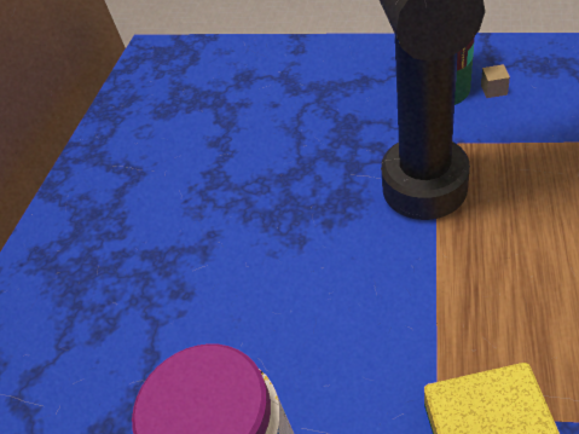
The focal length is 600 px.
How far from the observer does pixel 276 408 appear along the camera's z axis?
28.0 centimetres

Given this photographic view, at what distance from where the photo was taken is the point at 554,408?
1.231 ft

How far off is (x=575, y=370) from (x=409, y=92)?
220 mm

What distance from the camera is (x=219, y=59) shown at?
0.689 meters

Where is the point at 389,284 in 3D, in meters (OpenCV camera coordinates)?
(0.077, 0.052, 0.458)

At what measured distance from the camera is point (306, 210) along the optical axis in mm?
521

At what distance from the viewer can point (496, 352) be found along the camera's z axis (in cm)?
40.7

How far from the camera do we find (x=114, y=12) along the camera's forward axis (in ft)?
8.177

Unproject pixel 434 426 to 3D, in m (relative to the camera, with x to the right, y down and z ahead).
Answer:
(0.089, 0.128, 0.361)

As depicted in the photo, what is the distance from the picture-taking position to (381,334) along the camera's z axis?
0.432 metres

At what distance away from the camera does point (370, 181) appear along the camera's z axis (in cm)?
53.1

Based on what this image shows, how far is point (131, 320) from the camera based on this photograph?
1.568ft

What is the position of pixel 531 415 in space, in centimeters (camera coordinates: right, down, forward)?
(14.5, 11.9, 34.9)
